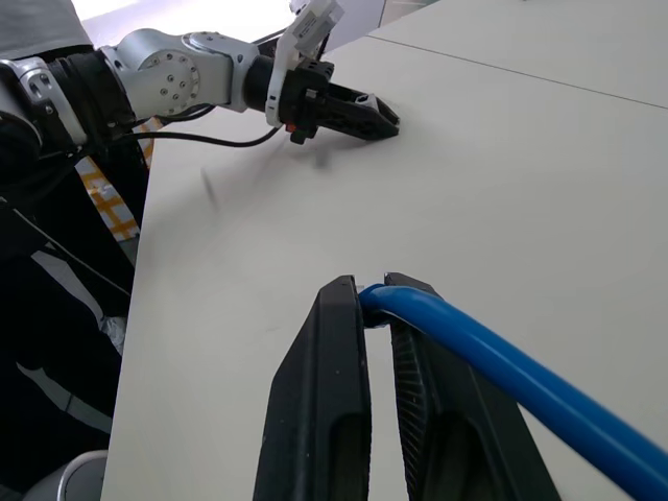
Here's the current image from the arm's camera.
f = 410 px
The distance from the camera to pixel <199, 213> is 38.4 centimetres.
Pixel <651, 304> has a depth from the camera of 19.2 centimetres.
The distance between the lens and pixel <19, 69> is 29.0 centimetres.
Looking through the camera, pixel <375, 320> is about 8.6 centimetres away.
